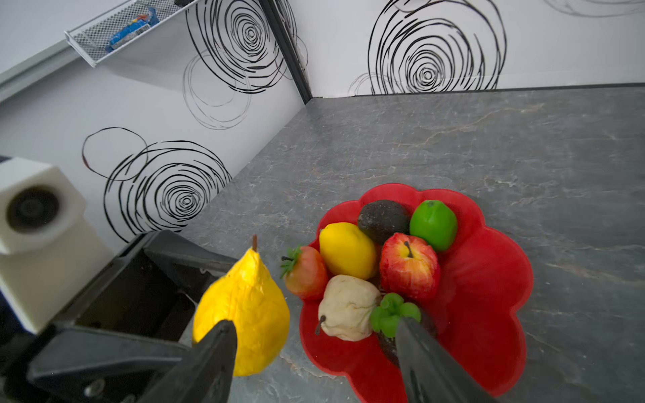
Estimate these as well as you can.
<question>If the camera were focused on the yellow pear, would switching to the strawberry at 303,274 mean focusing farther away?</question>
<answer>yes</answer>
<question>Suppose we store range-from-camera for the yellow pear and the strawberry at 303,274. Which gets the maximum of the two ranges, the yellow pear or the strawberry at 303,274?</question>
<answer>the strawberry</answer>
